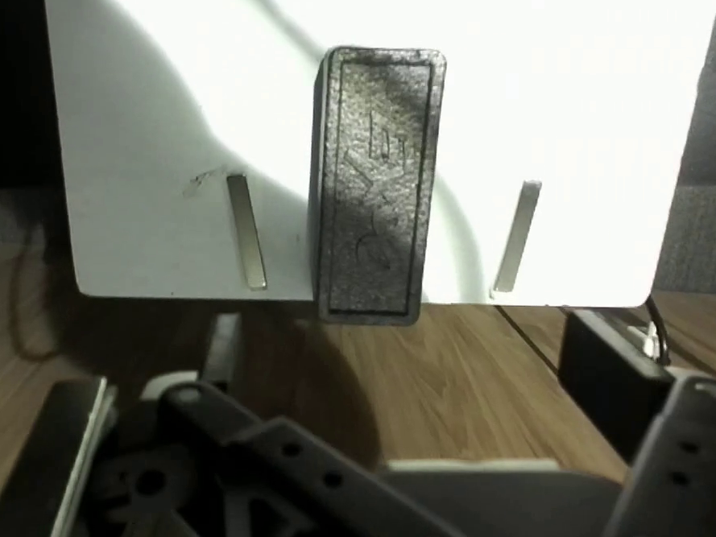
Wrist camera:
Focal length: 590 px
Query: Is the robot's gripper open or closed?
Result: The gripper is open, with its jaws spread wide apart.
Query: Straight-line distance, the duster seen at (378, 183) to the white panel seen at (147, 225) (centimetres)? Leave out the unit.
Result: 12.2
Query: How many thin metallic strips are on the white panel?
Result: There are two thin metallic strips on the white panel.
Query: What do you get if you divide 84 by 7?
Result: Dividing 84 by 7 gives 12.
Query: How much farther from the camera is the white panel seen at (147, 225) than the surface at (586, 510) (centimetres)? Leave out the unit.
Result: 20.7
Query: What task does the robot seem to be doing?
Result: Reaching to grasp the dark block
